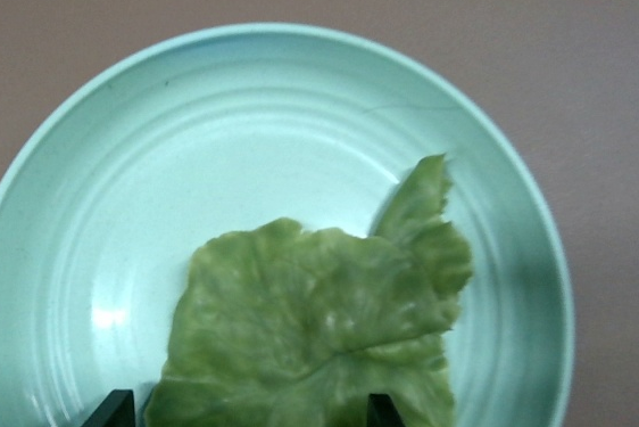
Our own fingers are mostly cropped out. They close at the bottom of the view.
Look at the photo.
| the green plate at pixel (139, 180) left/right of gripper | left |
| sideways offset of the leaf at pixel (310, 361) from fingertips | right by 2cm |
